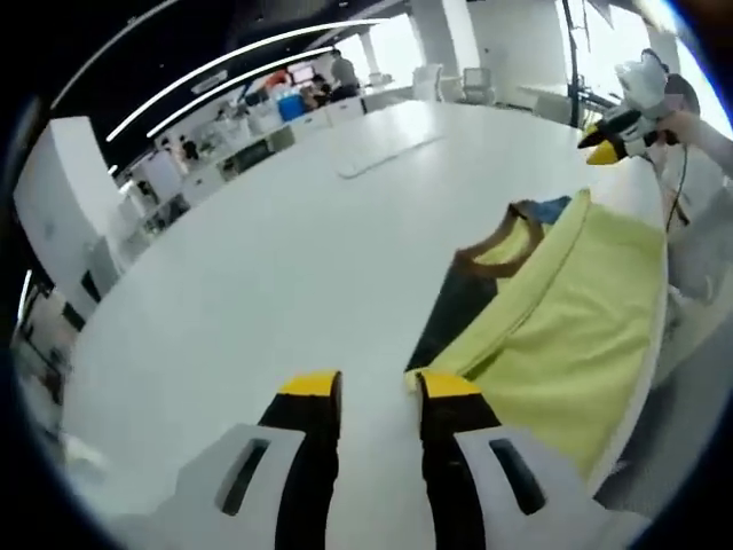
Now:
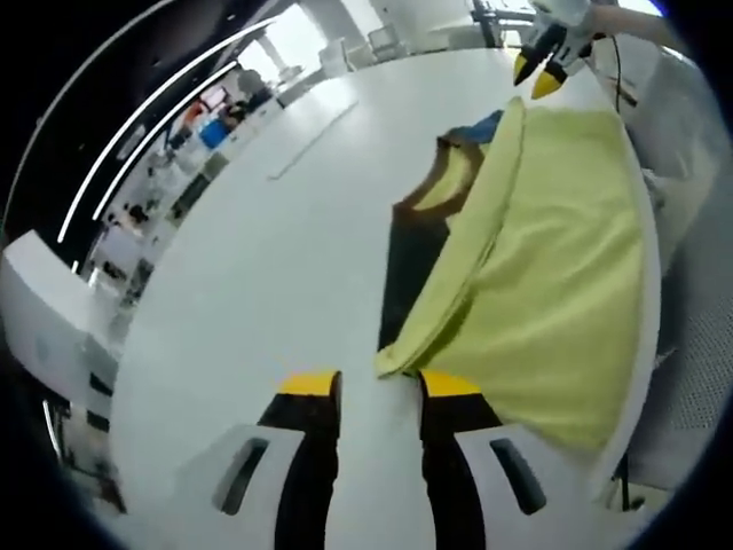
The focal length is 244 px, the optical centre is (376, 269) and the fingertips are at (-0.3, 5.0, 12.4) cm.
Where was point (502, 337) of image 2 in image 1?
[513, 391]
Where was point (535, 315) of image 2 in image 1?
[542, 382]
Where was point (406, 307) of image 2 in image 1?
[443, 341]
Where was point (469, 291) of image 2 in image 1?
[499, 346]
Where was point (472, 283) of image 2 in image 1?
[504, 340]
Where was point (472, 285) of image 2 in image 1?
[503, 342]
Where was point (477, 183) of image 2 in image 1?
[532, 258]
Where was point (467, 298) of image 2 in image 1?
[496, 351]
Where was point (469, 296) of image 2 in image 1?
[498, 349]
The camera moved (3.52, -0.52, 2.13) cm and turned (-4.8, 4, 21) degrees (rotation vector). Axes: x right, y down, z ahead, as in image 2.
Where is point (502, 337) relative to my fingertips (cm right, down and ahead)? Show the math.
Match in image 1: (513, 391)
Lens distortion: too large to triangulate
Depth ≈ 13.5 cm
Right of the camera ≈ 8.0 cm
Down from the camera ≈ 4.3 cm
From the fingertips = (right, down, depth) − fingertips = (8.0, 4.3, 13.5) − (-0.3, 5.0, 12.4) = (8.3, -0.7, 1.1) cm
Is that point where the fingertips would close? no
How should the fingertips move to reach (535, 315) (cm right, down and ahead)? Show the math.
Match in image 1: (542, 382)
Lens distortion: too large to triangulate
Depth ≈ 13.3 cm
Right of the camera ≈ 10.5 cm
Down from the camera ≈ 3.0 cm
From the fingertips = (right, down, depth) − fingertips = (10.5, 3.0, 13.3) − (-0.3, 5.0, 12.4) = (10.8, -2.0, 0.9) cm
Is that point where the fingertips would close? no
